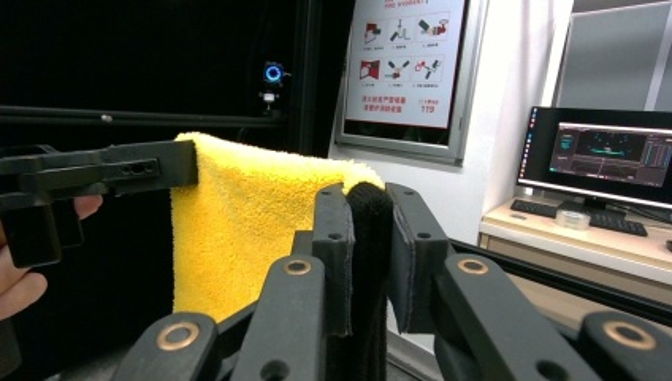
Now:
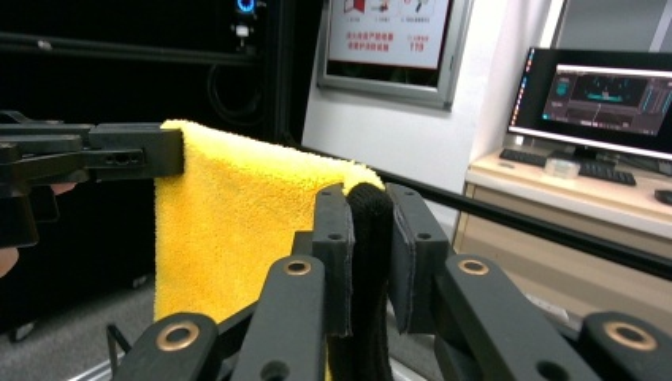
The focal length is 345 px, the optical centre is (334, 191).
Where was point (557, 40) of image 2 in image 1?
[556, 100]
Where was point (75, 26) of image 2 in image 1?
[130, 99]
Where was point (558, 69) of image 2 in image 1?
[560, 125]
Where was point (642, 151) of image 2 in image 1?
[650, 202]
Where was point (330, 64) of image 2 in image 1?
[347, 123]
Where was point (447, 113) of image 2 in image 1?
[459, 168]
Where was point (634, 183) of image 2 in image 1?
[646, 233]
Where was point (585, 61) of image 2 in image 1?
[585, 118]
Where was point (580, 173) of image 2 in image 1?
[591, 224]
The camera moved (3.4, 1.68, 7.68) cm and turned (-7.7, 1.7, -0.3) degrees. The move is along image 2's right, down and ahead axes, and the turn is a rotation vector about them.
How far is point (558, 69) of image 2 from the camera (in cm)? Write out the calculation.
Match in image 1: (560, 125)
Lens distortion: small
Corrected for the turn = (560, 125) rotated by (7.7, -1.7, 0.3) degrees = (554, 78)
Shift in y = 78 - 69 = 9 px, too small to triangulate
Depth ≈ 134.3 cm
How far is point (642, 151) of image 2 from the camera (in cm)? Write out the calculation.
Match in image 1: (650, 202)
Lens distortion: small
Corrected for the turn = (650, 202) rotated by (7.7, -1.7, 0.3) degrees = (633, 157)
Shift in x = 633 - 642 = -9 px, too small to triangulate
Depth ≈ 122.9 cm
